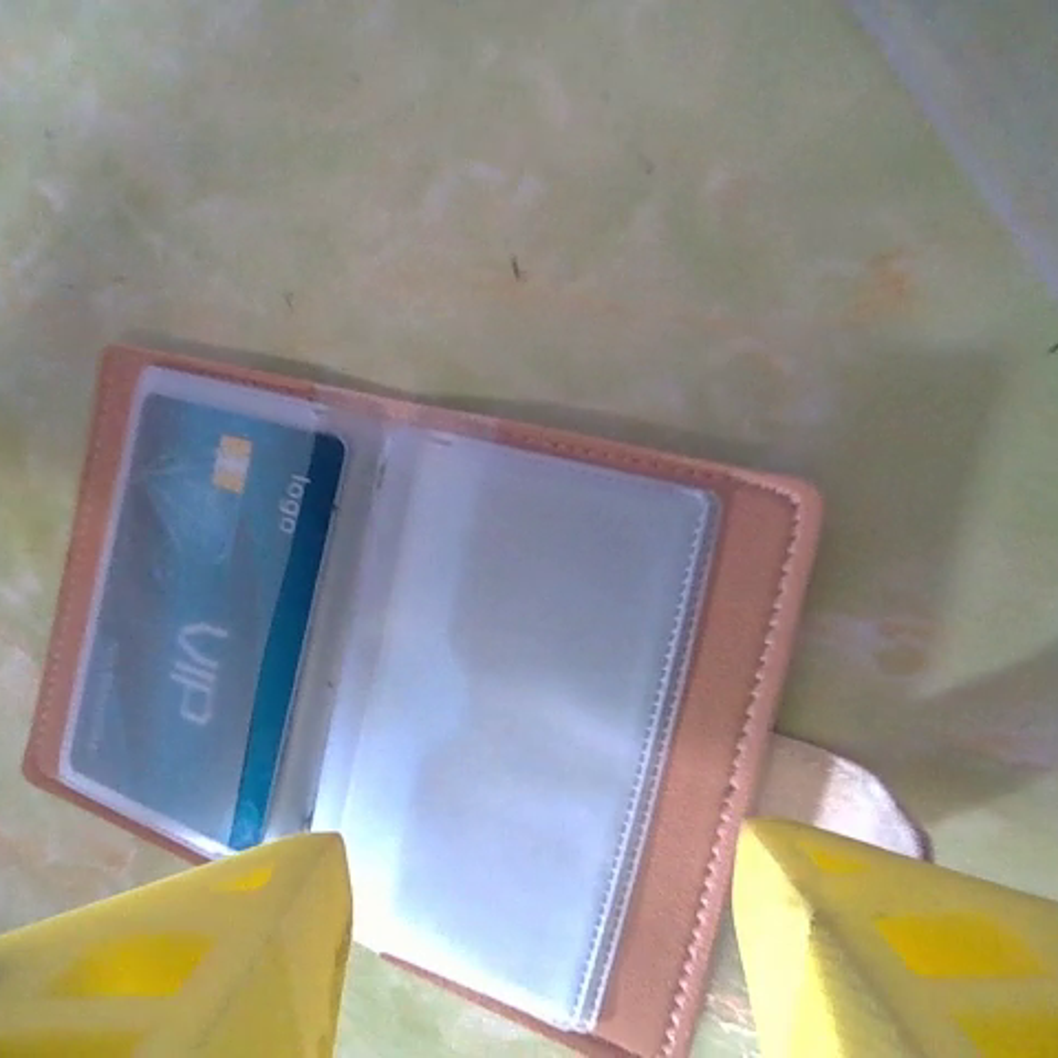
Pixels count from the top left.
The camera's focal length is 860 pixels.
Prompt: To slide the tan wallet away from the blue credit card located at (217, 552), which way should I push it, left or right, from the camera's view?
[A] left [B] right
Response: [B] right

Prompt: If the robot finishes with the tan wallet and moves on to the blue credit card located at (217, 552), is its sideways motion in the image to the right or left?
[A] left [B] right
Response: [A] left

